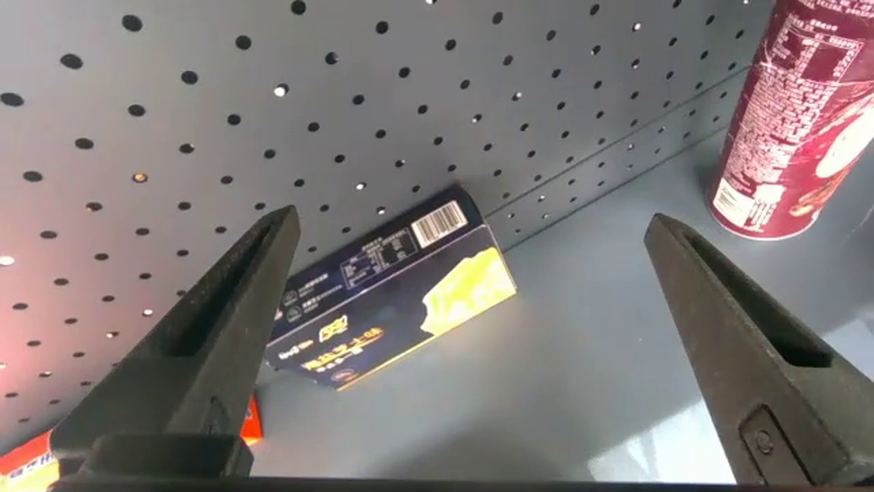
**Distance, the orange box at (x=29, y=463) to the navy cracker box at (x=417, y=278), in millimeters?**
283 mm

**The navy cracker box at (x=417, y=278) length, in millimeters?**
163 mm

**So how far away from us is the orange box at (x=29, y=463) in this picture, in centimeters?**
29.0 cm

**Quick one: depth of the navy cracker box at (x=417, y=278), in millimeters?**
281 mm

